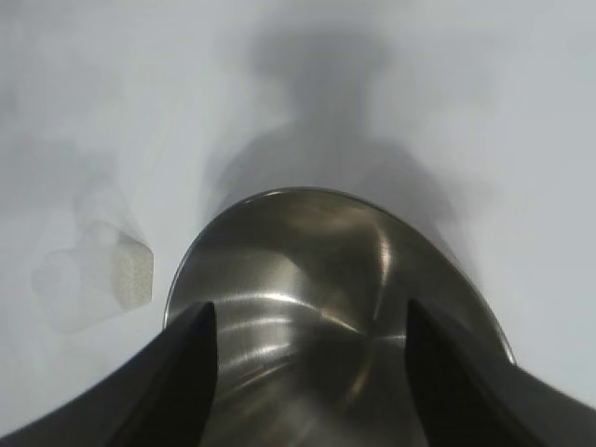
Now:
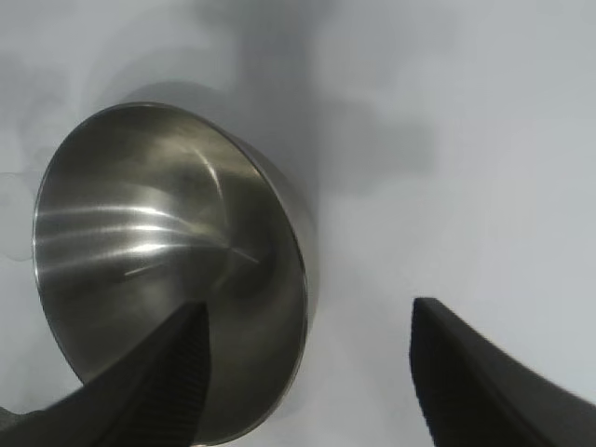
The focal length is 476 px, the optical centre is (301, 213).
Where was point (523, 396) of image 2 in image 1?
on the gripper
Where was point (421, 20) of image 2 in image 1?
[431, 84]
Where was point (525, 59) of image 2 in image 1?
[540, 114]
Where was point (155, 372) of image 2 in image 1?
on the gripper
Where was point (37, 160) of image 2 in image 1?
[80, 235]
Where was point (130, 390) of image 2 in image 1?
on the gripper
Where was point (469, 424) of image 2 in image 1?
on the gripper
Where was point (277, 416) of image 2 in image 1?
out of view
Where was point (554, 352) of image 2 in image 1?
out of view
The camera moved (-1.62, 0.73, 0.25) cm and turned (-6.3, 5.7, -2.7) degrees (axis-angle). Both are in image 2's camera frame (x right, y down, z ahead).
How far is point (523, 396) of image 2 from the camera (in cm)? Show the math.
Match in image 1: it moves with the camera, so can't triangulate
Estimated depth ≈ 7.6 cm
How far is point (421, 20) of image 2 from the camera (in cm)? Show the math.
Match in image 1: (431, 84)
Lens distortion: small
With the camera's turn undone = (431, 84) rotated by (6.3, -5.7, 2.7) degrees = (392, 35)
Shift in x = 392 − 421 = -29 px
Pixels from centre = 392 − 301 = 91 px
Depth = (focal length × move right − pixels from centre × move ahead) / shift = (476 × (-1.62) − 91 × 0.25) / (-29) = (-771.12 − 22.75) / (-29) = -793.87 / (-29) = 27.4 cm
